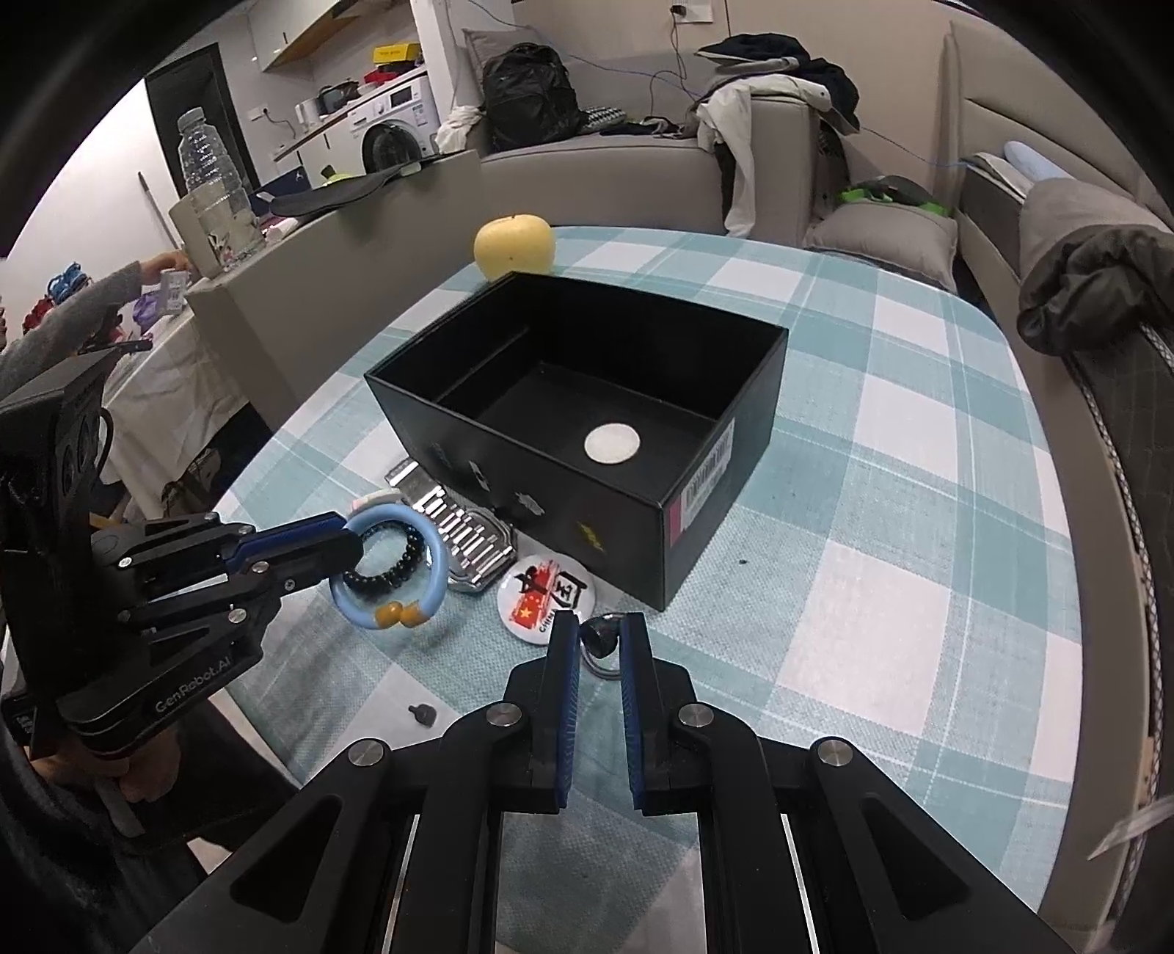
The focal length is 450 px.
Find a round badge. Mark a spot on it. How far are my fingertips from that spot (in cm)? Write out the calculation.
Where the fingertips would meet: pixel (604, 633), depth ≈ 12.9 cm
Round badge: pixel (544, 584), depth ≈ 19.3 cm
Ahead = object depth − fingertip depth = 19.3 − 12.9 = 6.4 cm
Right of the fingertips ≈ -2.6 cm
Down from the fingertips ≈ -0.4 cm
Distance = √(ahead² + right² + down²) = √(6.4² + (-2.6)² + (-0.4)²) = 6.9 cm
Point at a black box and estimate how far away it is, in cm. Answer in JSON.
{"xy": [499, 392], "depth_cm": 28.2}
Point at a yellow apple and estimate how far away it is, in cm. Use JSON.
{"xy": [515, 243], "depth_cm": 33.7}
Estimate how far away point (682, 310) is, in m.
0.203
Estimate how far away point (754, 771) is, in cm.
5.8
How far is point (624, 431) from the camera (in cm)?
24.6
